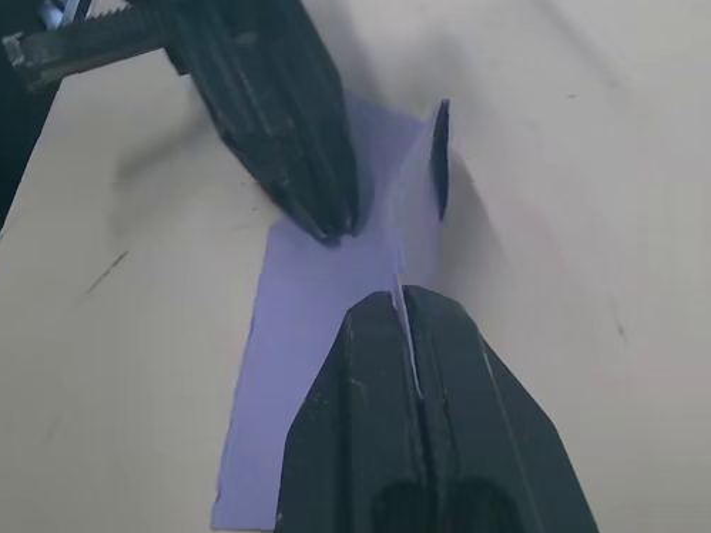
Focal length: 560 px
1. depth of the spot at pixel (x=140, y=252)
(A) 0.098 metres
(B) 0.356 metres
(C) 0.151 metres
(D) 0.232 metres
C
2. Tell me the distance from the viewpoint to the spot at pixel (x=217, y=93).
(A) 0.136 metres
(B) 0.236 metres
A
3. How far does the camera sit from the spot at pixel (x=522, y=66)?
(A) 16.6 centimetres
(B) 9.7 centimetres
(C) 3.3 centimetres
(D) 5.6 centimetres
A
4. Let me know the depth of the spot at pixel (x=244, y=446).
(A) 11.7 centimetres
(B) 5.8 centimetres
A
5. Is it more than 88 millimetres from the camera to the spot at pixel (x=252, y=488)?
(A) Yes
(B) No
A
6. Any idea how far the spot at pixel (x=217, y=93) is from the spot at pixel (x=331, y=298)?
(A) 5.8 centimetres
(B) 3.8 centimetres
A
